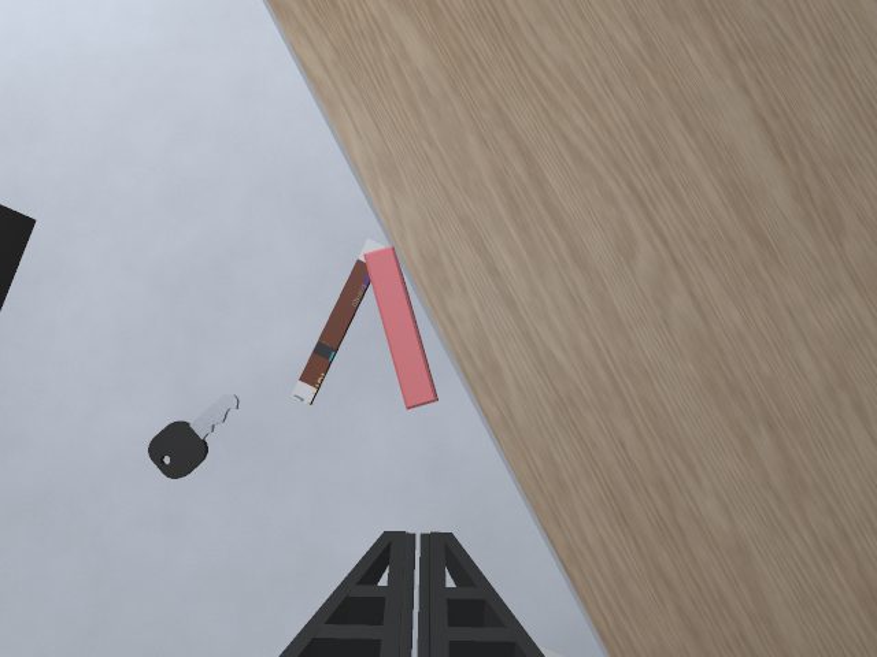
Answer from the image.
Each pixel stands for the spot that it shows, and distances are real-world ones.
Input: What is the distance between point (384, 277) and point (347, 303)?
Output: 66mm.
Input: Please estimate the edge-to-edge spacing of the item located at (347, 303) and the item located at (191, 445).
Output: 22mm.
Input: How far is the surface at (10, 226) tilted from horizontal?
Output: 90°.
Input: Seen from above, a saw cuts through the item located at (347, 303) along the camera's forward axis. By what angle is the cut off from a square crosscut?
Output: 65°.
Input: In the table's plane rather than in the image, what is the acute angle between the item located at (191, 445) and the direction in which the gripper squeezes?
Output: 44°.
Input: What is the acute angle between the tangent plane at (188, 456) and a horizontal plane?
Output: 0°.
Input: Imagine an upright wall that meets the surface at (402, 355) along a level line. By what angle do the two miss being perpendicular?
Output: 1°.
